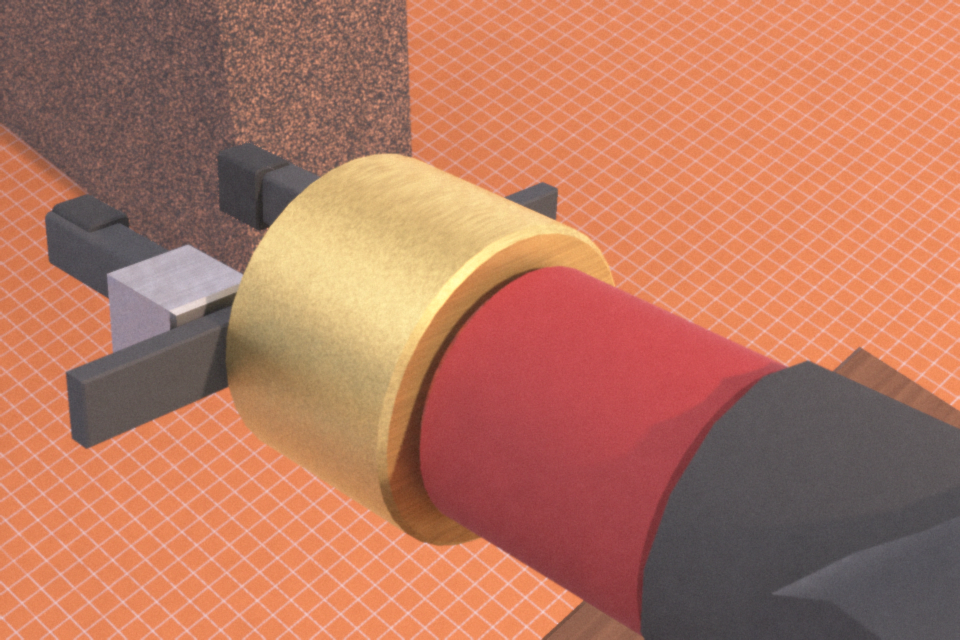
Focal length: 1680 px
### Work out whether pixel 730,325 or pixel 259,154 is the more distant one.
1: pixel 730,325
2: pixel 259,154
1

### Guess how far pixel 543,127 is from the lens.
1: 1.34 m
2: 1.90 m
2

### Report the depth value at pixel 591,494.
1: 0.53 m
2: 0.97 m
3: 0.29 m
3

### Could you check which is nearer to the camera, pixel 941,187 or pixel 824,611?
1: pixel 941,187
2: pixel 824,611
2

### In this picture, how far from the camera is pixel 488,595?
1: 0.96 m
2: 0.61 m
3: 1.49 m
3

### Next, the distance between pixel 543,127 and pixel 591,494.
1: 6.77 m
2: 1.64 m
3: 3.33 m
2

